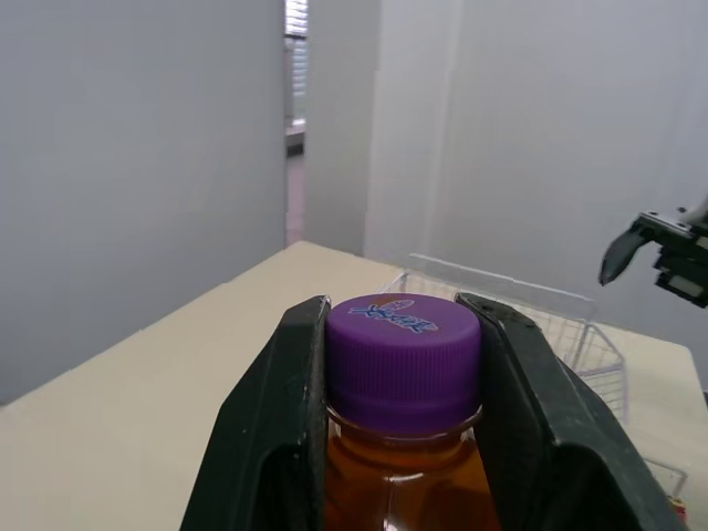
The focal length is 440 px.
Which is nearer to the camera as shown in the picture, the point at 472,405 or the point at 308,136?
the point at 472,405

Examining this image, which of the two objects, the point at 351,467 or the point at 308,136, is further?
the point at 308,136

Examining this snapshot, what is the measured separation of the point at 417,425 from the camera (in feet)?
0.243

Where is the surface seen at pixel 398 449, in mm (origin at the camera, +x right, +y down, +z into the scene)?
(8, 33, 78)

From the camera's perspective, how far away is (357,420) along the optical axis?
0.078 m

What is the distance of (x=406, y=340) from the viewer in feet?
0.242

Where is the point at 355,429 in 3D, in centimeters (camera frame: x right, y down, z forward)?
(0.0, 3.0, 7.9)

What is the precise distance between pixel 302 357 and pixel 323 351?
12 mm

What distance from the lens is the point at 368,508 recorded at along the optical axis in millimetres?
80

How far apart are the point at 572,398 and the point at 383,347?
29mm

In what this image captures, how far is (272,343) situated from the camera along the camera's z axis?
0.076 meters

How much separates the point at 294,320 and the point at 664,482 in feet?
1.693

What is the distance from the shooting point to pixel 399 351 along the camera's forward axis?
72mm

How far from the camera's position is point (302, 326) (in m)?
0.080

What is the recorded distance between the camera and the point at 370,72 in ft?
2.867

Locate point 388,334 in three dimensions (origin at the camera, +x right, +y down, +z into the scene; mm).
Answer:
(6, 12, 76)

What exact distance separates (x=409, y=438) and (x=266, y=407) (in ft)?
0.088

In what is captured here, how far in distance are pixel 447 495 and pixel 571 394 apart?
3.2 cm

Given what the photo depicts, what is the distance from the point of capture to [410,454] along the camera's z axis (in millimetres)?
78

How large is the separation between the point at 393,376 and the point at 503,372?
18 mm

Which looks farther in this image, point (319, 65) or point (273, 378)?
point (319, 65)
